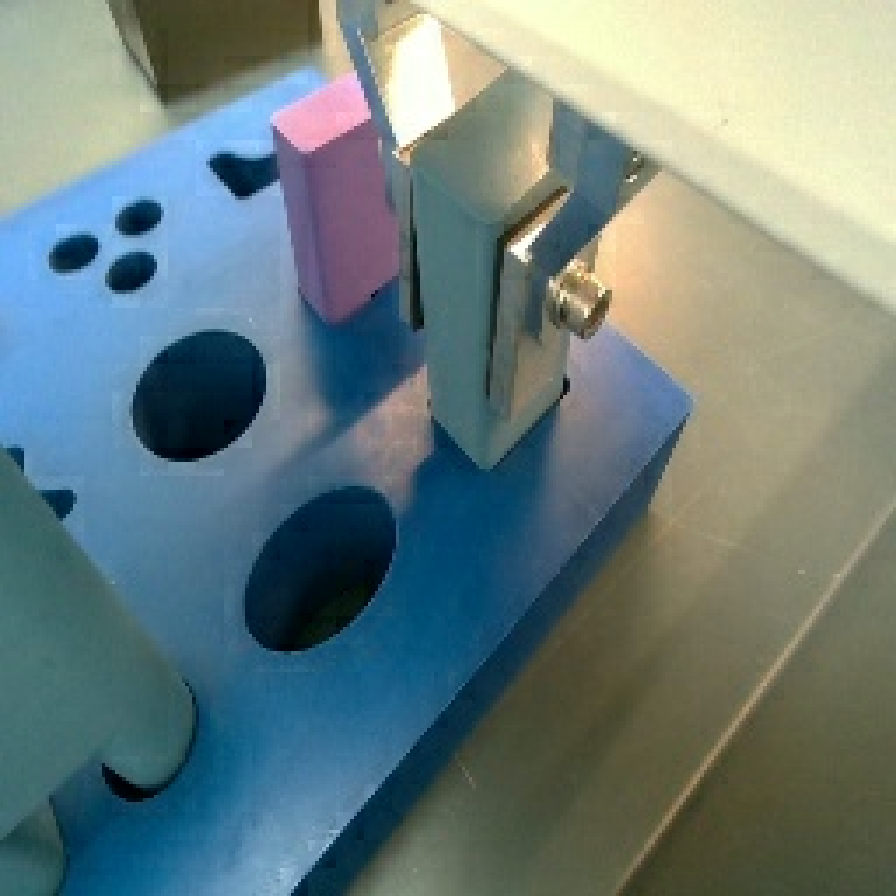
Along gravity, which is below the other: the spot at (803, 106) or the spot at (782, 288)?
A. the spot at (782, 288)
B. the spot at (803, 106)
A.

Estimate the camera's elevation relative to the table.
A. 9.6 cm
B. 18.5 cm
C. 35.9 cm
B.

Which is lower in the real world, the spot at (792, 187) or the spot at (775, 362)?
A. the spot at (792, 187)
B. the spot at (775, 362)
B.

